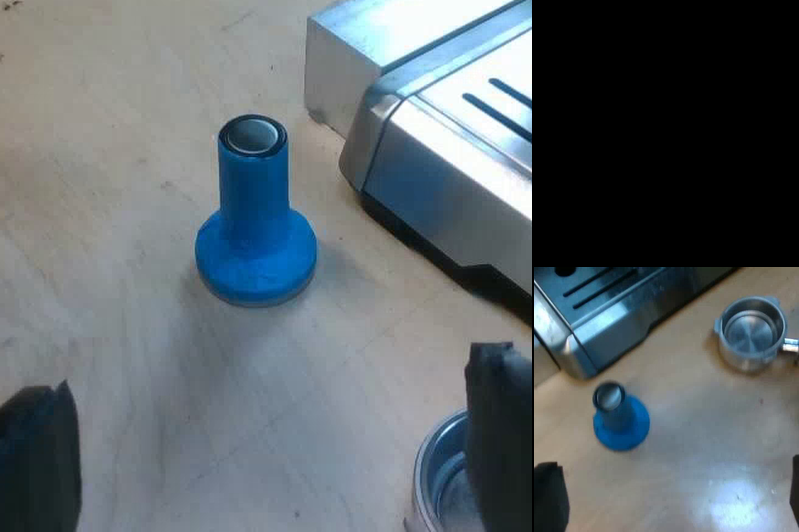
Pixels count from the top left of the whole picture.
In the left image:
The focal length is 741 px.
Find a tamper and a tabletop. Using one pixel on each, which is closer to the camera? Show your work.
Tamper: at (254, 234), depth ≈ 28.3 cm
Tabletop: at (5, 167), depth ≈ 35.7 cm
Compare the depths: 28.3 < 35.7
Answer: tamper
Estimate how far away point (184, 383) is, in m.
0.278
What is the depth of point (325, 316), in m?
0.297
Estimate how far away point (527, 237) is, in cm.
26.1
